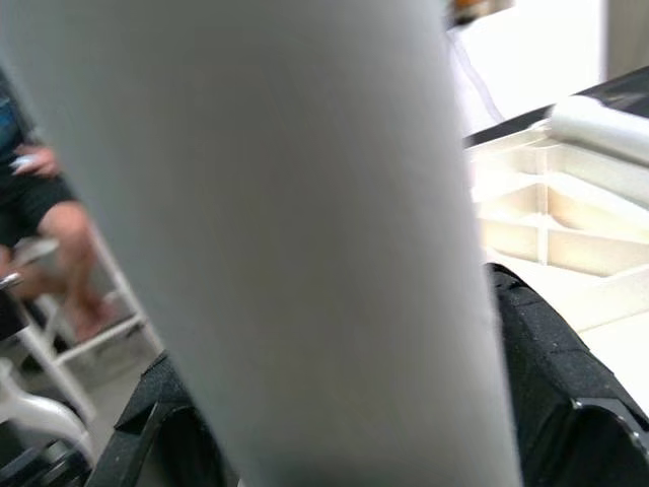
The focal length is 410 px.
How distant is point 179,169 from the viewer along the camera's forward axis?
44 millimetres

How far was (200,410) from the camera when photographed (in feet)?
0.20

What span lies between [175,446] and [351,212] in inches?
1.82

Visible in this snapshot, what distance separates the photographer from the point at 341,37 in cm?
4.1

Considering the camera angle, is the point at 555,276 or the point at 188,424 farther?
the point at 555,276

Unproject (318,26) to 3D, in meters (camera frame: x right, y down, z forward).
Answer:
(-0.001, -0.021, 0.040)

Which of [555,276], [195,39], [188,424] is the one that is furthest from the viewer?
[555,276]

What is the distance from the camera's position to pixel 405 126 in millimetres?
45

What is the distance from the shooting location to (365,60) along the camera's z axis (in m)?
0.04

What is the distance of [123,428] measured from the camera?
6.0 cm

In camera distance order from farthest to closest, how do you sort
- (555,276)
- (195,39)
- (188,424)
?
(555,276) → (188,424) → (195,39)

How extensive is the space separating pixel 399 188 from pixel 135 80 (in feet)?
0.10

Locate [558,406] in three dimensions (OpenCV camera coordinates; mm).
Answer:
(33, 24, 58)

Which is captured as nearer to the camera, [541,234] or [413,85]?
[413,85]

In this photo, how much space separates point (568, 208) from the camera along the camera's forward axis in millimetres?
316

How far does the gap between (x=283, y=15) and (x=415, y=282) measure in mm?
33

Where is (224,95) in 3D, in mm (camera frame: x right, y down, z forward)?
(-10, -15, 41)

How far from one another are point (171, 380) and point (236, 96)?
1.87 inches

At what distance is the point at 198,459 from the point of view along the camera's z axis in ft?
0.21

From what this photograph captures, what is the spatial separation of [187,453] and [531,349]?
0.06 m

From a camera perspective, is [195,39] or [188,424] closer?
[195,39]

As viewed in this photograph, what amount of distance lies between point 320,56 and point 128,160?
24 millimetres

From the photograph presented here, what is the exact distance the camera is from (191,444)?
64 millimetres
